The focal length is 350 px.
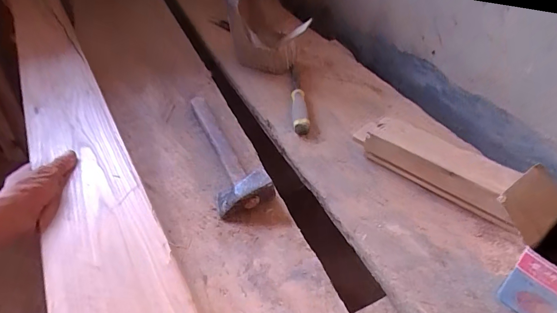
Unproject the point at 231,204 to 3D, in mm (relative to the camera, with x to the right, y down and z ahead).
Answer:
(-75, 77, 556)

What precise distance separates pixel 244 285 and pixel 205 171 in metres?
0.25

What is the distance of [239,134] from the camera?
70.2cm

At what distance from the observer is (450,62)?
2.383 ft

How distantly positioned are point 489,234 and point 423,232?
9.0cm

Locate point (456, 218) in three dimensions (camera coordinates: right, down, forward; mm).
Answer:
(267, 94, 520)

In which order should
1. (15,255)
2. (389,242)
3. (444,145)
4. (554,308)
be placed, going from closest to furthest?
(554,308) < (389,242) < (444,145) < (15,255)

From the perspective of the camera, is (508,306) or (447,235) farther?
(447,235)

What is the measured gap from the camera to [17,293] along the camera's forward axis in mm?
1140

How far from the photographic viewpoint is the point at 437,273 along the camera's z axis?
46.0cm

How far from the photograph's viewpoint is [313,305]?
1.451 feet

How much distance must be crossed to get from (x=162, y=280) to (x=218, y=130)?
396 millimetres

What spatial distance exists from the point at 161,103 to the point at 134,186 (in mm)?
370

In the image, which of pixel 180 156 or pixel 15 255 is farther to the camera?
pixel 15 255

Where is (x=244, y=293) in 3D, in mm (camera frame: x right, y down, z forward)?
(-45, 181, 458)

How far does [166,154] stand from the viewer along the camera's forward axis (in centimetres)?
69.2

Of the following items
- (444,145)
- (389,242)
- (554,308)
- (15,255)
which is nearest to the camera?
(554,308)

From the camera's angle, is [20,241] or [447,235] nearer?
[447,235]

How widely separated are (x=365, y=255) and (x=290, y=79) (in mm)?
549

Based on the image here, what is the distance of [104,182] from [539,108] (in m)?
0.73

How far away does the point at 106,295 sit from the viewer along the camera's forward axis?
38.3cm

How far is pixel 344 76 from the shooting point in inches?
32.99

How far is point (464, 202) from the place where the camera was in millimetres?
522
